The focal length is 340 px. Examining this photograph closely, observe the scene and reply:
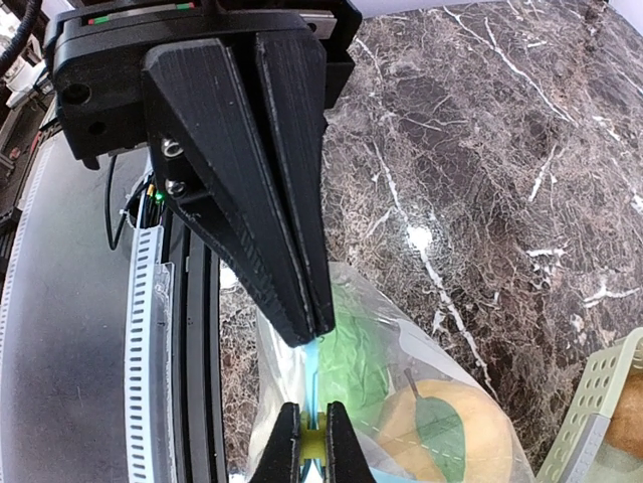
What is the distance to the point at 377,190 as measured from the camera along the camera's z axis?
0.334 m

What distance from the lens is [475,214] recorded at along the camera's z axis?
29.6 centimetres

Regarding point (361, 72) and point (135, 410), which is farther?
point (361, 72)

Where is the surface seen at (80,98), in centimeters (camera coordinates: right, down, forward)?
(-6.0, -3.8, 7.1)

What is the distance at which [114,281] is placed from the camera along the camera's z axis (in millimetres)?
381

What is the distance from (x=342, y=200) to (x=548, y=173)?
0.716 feet

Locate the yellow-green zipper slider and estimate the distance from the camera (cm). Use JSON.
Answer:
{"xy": [313, 445], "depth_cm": 8.2}

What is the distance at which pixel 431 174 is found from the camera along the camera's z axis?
0.324 meters

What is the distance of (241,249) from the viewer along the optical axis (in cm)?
9.9

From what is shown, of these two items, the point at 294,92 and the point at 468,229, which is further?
the point at 468,229

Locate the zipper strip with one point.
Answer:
[313, 347]

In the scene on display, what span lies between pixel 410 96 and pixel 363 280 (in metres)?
0.230

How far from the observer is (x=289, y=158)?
0.080 m

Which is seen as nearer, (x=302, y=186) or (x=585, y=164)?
(x=302, y=186)

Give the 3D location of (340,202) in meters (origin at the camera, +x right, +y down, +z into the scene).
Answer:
(0.028, -0.039, 0.339)

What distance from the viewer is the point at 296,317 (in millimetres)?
81

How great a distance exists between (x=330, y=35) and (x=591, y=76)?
44.4 cm

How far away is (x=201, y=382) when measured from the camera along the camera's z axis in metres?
0.303

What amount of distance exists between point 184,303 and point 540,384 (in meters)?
0.349
